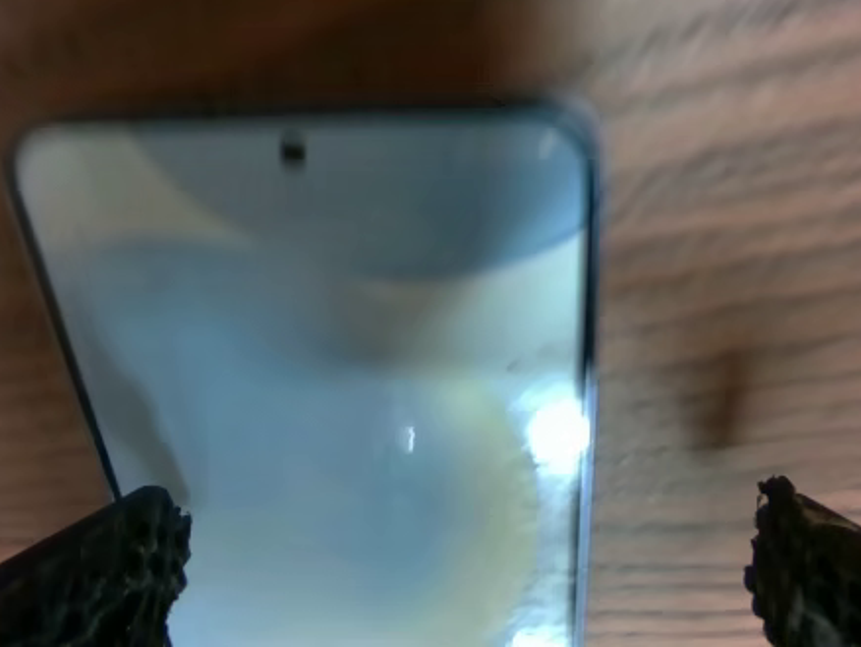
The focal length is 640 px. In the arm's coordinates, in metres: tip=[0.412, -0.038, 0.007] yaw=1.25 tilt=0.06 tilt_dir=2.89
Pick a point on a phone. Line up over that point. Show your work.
Phone: at (319, 266)
Where the gripper would land: (470, 469)
Gap right in the picture: about -0.022 m
Gap up in the picture: about 0.037 m
Picture right, in the arm's axes = (cos(yaw), sin(yaw)) = (cos(1.25), sin(1.25)) = (0.315, 0.949)
Picture up, in the arm's axes = (-sin(yaw), cos(yaw)) = (-0.949, 0.315)
Move = gap right * picture right + gap up * picture up = -0.022 * (0.315, 0.949) + 0.037 * (-0.949, 0.315) = (-0.042, -0.009) m
Target = tip + move = (0.412, -0.038) + (-0.042, -0.009) = (0.370, -0.047) m
Length of the move = sqrt((-0.042)^2 + (-0.009)^2) = 0.043 m
Lined up to begin with (within 0.02 m)? 0.043 >= 0.02, so no
